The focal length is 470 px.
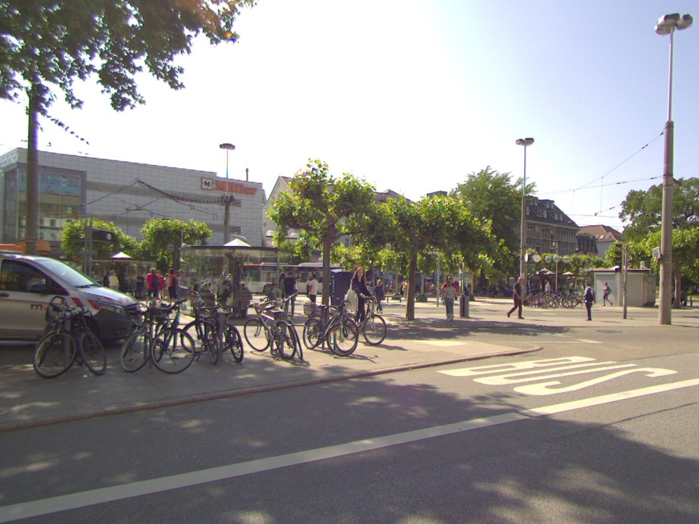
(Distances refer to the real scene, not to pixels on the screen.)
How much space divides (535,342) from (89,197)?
58.8 m

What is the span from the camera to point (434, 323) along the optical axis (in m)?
17.1

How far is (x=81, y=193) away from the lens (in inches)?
2238

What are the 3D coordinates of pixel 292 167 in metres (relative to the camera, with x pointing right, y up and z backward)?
(-2.01, 3.24, -17.04)

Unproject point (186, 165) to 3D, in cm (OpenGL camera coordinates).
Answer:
(-2485, 1421, -7321)

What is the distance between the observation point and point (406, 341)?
11128mm

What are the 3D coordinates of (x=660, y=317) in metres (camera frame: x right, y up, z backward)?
(13.04, -2.25, -19.37)

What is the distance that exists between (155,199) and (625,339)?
196 ft

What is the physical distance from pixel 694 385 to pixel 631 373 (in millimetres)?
1013

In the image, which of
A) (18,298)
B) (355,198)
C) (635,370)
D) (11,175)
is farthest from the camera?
(11,175)

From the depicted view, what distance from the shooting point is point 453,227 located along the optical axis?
741 inches

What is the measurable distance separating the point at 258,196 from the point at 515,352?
6361cm

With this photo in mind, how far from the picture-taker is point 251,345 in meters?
9.77

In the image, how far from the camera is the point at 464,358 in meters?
9.25

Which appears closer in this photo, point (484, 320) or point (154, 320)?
point (154, 320)

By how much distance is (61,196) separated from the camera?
55773 mm

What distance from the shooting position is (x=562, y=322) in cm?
1777

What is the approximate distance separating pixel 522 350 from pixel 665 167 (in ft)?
46.7

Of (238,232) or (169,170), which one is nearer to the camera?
(169,170)

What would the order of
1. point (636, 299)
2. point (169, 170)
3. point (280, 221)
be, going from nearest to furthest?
point (280, 221), point (636, 299), point (169, 170)

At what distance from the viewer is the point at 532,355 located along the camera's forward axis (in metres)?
9.74

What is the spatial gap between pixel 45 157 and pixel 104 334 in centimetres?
5571
